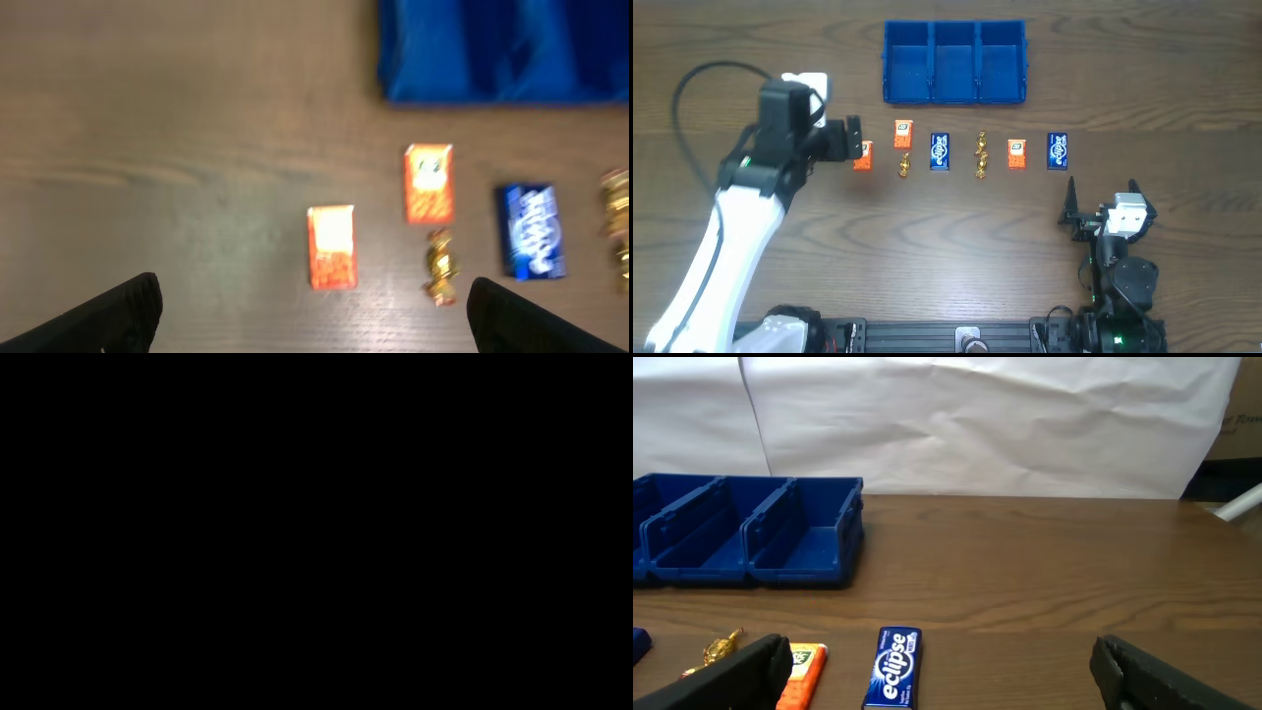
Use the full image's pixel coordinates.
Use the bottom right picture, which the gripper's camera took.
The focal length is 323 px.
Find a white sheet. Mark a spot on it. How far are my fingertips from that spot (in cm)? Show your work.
Where the fingertips would meet: pixel (946, 635), depth ≈ 9.9 cm
White sheet: pixel (977, 425), depth ≈ 55.8 cm
Forward = object depth - fingertip depth = 55.8 - 9.9 = 45.9 cm
Right of the fingertips ≈ 5.5 cm
Down from the fingertips ≈ -22.4 cm
Straight-line distance = √(forward² + right² + down²) = √(45.9² + 5.5² + (-22.4)²) = 51.4 cm
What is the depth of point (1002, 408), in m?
0.546
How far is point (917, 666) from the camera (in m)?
0.272
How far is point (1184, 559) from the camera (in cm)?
45.9
